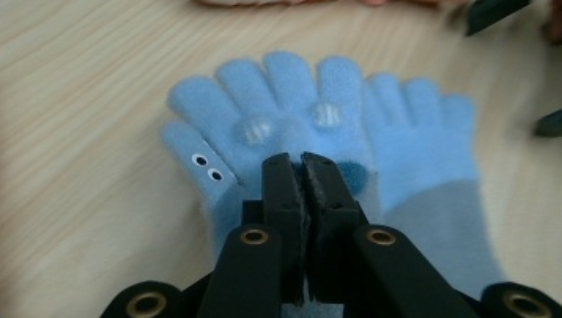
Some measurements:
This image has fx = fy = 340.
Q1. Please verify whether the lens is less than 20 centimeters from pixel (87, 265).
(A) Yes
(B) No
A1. (A)

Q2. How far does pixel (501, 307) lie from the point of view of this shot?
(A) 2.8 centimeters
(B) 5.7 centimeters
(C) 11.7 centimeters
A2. (B)

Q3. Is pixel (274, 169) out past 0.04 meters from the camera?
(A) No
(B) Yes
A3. (B)

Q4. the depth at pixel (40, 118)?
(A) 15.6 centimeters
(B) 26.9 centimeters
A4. (A)

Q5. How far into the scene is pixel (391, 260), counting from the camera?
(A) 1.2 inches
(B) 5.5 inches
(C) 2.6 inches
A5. (C)

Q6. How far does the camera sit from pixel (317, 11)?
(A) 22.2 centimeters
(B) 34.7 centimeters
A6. (A)

